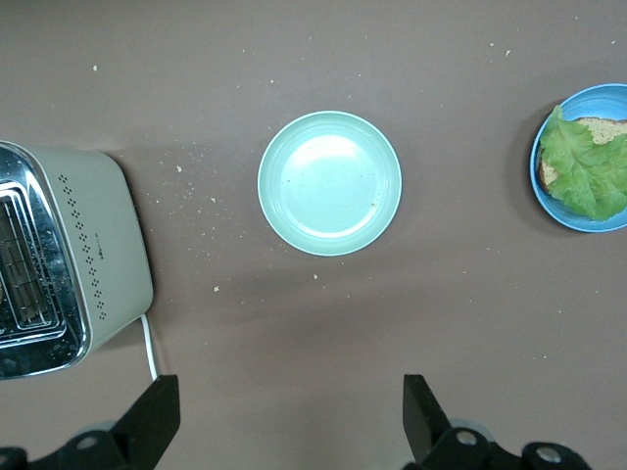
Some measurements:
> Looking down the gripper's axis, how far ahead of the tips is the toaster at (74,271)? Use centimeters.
23.2 centimeters.
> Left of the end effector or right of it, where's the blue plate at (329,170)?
Right.
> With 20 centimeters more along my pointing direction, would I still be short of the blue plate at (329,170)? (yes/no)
Yes.
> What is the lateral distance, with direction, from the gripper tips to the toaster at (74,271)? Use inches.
Left: 9.6 inches.
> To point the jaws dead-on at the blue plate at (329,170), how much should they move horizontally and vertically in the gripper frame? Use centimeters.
Right: 2.8 centimeters / up: 12.6 centimeters.
